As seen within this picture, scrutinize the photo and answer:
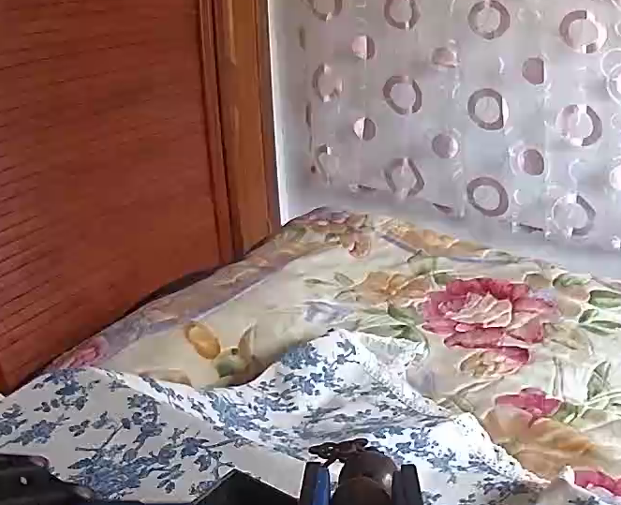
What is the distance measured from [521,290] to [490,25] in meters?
1.092

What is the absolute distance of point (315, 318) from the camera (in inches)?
43.67

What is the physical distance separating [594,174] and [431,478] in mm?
1491

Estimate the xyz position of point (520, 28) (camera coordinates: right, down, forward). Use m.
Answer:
(0.681, -0.779, 1.760)

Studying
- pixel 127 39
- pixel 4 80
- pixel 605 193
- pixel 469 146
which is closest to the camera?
pixel 4 80

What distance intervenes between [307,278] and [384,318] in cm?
20.1

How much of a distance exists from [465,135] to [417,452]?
1.530m

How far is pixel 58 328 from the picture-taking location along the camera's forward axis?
1047mm

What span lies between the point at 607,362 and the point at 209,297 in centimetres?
76.5

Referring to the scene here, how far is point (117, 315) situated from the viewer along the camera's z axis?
1.174 metres

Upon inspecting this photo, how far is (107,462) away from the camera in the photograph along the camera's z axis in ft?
1.235

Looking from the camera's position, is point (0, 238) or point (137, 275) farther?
point (137, 275)

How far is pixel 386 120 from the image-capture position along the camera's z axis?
214.7 cm

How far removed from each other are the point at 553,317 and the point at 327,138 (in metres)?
1.428

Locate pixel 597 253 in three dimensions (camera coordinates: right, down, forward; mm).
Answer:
(1005, -22, 1865)

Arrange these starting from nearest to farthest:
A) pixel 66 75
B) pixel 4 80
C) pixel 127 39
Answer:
pixel 4 80, pixel 66 75, pixel 127 39

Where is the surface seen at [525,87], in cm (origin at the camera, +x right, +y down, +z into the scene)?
(71.4, -58.2, 182.0)

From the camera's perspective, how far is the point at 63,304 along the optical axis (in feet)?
3.454

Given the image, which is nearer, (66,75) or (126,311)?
(66,75)

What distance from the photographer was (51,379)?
0.485m

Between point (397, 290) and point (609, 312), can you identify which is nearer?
point (609, 312)

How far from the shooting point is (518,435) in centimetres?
74.5

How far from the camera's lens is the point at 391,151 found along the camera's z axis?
2.178 metres
